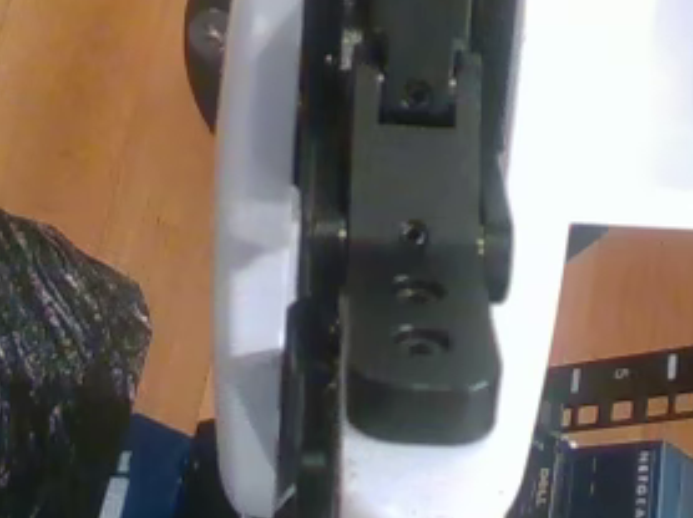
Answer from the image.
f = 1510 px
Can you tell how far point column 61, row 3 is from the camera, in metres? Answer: 1.818 m.
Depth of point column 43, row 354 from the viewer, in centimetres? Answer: 62.0 cm.
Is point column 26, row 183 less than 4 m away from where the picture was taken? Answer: Yep.
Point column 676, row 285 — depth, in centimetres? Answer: 271.2 cm.
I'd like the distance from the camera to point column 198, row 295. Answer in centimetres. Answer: 191.4 cm.
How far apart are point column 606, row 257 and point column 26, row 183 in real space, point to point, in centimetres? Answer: 113.6 cm.
